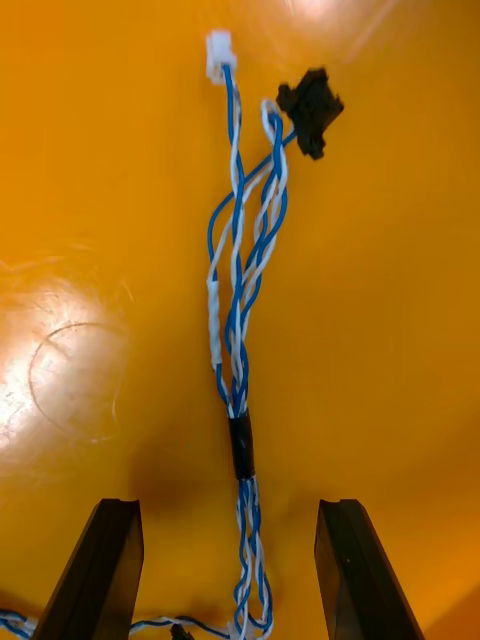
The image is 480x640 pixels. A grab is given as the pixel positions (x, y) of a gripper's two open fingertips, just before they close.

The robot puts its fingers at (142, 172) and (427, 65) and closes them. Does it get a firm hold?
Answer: Yes

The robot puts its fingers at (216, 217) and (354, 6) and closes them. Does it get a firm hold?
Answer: No

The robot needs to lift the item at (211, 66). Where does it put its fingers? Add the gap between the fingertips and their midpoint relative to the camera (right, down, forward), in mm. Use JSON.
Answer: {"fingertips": [[191, 166], [378, 76]], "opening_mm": 42, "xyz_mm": [11, -41, 82]}

